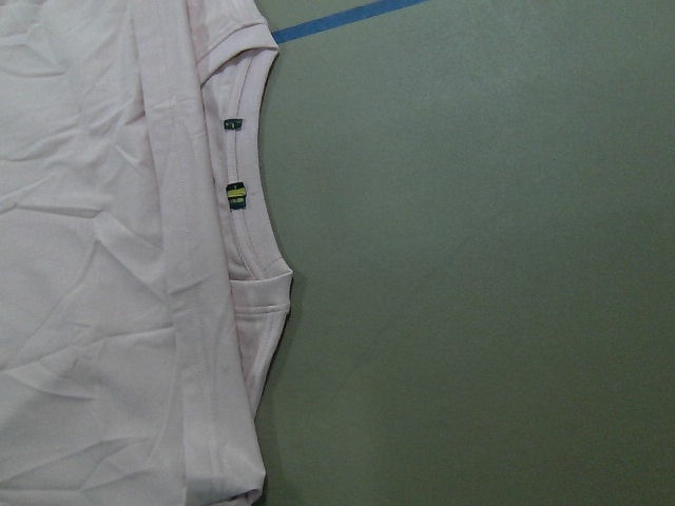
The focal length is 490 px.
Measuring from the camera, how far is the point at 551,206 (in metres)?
0.27

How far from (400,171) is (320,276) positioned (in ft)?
0.26

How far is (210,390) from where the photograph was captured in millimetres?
294

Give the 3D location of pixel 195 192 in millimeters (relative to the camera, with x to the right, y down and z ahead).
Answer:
(-94, -39, 320)

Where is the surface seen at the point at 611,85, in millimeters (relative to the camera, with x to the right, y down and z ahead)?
(155, -94, 277)

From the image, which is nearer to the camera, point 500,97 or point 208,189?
point 500,97

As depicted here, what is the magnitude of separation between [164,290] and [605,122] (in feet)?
0.93

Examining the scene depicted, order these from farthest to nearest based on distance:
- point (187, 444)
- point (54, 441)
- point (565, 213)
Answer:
point (54, 441), point (187, 444), point (565, 213)

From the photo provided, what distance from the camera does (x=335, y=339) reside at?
287 mm

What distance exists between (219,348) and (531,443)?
7.20 inches

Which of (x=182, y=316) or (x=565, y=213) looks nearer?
(x=565, y=213)

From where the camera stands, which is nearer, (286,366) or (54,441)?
(286,366)

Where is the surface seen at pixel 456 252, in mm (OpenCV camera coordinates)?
(67, 1, 280)

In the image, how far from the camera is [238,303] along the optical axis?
0.990 ft

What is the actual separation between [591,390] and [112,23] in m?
0.40

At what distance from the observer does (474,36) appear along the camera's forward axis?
30.0 cm

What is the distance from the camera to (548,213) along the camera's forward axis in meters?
0.27

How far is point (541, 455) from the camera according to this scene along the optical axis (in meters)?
0.25

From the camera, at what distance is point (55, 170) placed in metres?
0.35

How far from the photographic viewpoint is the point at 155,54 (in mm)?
347

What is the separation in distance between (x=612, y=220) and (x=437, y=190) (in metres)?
0.10

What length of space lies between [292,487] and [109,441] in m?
0.12

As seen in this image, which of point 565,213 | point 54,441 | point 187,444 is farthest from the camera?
point 54,441
